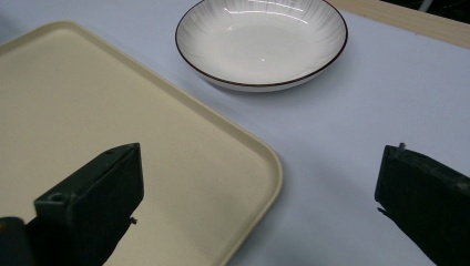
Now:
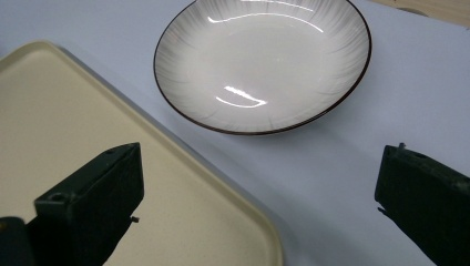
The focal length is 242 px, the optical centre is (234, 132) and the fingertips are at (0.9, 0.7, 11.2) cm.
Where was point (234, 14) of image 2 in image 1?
[239, 10]
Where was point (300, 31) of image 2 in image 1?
[292, 27]
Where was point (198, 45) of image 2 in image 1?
[209, 32]
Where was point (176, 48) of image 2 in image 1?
[191, 30]
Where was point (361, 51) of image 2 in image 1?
[340, 38]
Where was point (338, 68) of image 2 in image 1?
[322, 52]
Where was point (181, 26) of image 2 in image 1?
[196, 14]
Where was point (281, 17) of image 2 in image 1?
[277, 15]
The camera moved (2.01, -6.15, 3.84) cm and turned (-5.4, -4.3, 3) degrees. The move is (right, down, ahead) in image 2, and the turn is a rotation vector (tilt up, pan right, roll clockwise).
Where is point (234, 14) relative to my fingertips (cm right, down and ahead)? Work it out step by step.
Match in image 1: (239, 10)
Lens distortion: small
Without the rotation = (239, 10) rotated by (5.4, 4.3, -3) degrees = (251, -21)
Parallax in y = -21 - 14 = -35 px
Pixels from centre = -21 - 132 = -153 px
Depth = (focal length * move down - pixels from centre * move ahead) / parallax = (242 * (-6.15) - (-153) * 3.84) / (-35) = (-1488.3 - (-587.52)) / (-35) = -900.78 / (-35) = 25.7 cm
Right of the camera = (x - centre x) * depth / focal length = (234 - 234) * 25.7 / 242 = 0.0 cm
Down from the camera = (y - centre y) * depth / focal length = (14 - 132) * 25.7 / 242 = -12.5 cm
Offset = (right, down, depth) - fingertips = (0.0, -12.5, 25.7) - (0.9, 0.7, 11.2) = (-0.9, -13.2, 14.5) cm
If I closed now, would that point be between the fingertips? no
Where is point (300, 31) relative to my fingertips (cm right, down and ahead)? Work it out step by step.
Match in image 1: (292, 27)
Lens distortion: small
Without the rotation = (292, 27) rotated by (5.4, 4.3, -3) degrees = (308, -8)
Parallax in y = -8 - 31 = -39 px
Pixels from centre = -8 - 132 = -140 px
Depth = (focal length * move down - pixels from centre * move ahead) / parallax = (242 * (-6.15) - (-140) * 3.84) / (-39) = (-1488.3 - (-537.6)) / (-39) = -950.7 / (-39) = 24.4 cm
Right of the camera = (x - centre x) * depth / focal length = (300 - 234) * 24.4 / 242 = 6.7 cm
Down from the camera = (y - centre y) * depth / focal length = (31 - 132) * 24.4 / 242 = -10.2 cm
Offset = (right, down, depth) - fingertips = (6.7, -10.2, 24.4) - (0.9, 0.7, 11.2) = (5.8, -10.9, 13.2) cm
If I closed now, would that point be between the fingertips? no
